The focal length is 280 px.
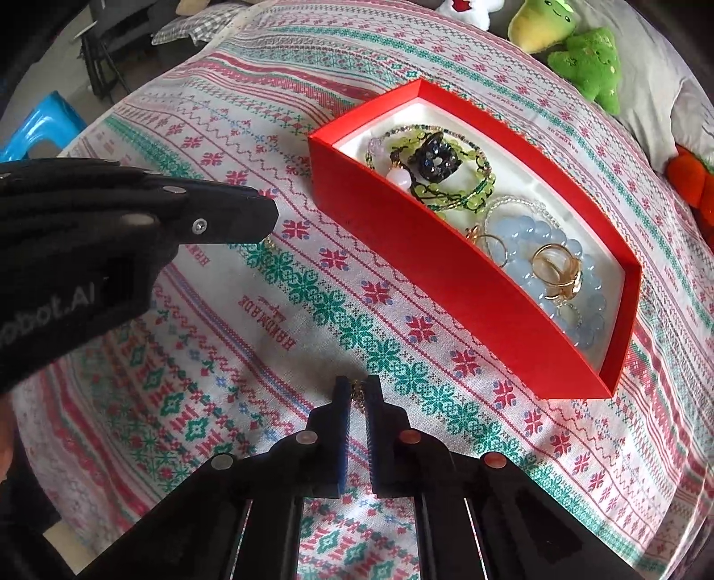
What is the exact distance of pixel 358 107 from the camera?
0.346 ft

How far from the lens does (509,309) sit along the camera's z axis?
0.321 feet

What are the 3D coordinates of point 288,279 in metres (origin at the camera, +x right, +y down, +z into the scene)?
(-0.035, -0.017, 0.135)

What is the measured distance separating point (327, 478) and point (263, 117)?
0.695 ft

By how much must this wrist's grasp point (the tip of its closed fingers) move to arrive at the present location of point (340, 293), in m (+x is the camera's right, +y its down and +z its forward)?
(-0.010, -0.046, 0.005)

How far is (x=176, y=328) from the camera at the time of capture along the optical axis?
0.395 feet

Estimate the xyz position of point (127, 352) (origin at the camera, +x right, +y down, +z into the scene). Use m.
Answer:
(-0.129, 0.022, 0.112)

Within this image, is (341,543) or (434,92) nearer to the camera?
(341,543)

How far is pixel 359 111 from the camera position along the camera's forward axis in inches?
4.27

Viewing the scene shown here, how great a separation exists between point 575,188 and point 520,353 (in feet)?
0.326

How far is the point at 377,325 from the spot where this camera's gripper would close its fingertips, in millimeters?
32

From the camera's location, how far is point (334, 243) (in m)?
0.144

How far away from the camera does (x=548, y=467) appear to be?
0.361ft

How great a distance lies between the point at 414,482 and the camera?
0.208 ft

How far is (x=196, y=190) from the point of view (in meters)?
0.064

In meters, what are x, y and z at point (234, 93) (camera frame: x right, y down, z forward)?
(-0.106, -0.190, 0.162)

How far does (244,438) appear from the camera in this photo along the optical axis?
112 mm

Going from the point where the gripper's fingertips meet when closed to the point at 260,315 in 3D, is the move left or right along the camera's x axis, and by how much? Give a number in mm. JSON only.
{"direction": "left", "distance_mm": 50}

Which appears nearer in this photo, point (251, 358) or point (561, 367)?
point (561, 367)

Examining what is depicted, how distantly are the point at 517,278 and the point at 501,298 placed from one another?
0.015 metres

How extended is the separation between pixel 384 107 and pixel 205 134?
0.416 ft

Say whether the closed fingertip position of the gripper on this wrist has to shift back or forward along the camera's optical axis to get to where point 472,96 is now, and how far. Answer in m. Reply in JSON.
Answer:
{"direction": "forward", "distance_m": 0.045}

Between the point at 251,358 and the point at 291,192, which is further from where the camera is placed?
the point at 291,192

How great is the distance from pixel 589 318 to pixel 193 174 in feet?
0.792

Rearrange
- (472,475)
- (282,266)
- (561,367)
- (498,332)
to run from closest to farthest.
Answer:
(472,475), (561,367), (498,332), (282,266)

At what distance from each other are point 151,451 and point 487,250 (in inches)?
7.47

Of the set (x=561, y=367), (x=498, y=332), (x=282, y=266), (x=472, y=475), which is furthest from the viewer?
(x=282, y=266)
